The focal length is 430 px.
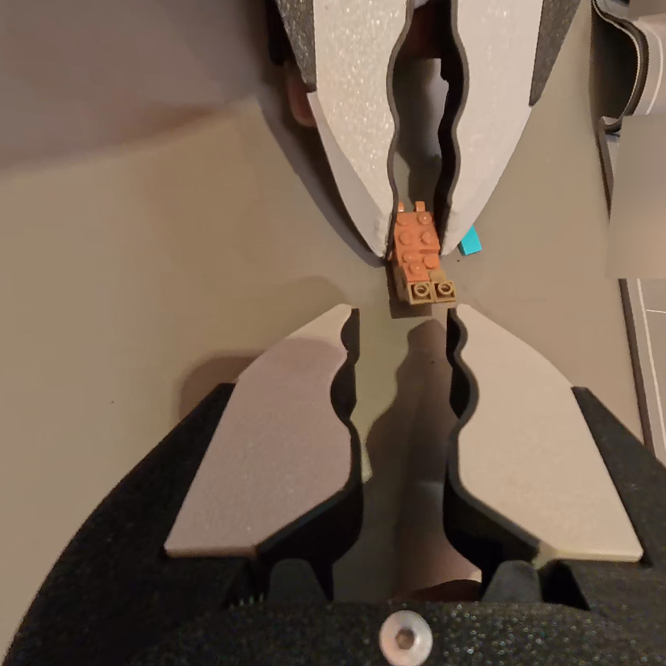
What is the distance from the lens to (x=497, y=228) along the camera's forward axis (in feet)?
0.577

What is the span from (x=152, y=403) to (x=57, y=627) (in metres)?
0.094

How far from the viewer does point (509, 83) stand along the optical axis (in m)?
0.127

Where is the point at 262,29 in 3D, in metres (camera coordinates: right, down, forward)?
(-0.028, -0.137, 0.205)

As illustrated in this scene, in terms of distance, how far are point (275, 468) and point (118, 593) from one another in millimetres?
26

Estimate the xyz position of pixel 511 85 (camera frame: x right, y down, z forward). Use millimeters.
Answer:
(57, -77, 127)

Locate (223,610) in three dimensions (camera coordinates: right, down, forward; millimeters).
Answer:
(-12, 33, 54)

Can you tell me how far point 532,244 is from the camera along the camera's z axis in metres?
0.174

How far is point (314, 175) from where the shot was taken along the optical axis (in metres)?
0.181

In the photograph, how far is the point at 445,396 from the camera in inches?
5.97

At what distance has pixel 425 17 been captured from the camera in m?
0.153

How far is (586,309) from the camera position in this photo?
0.539ft

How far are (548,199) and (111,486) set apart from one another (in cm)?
19.8

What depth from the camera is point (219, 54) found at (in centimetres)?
19.9

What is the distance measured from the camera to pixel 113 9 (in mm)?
204
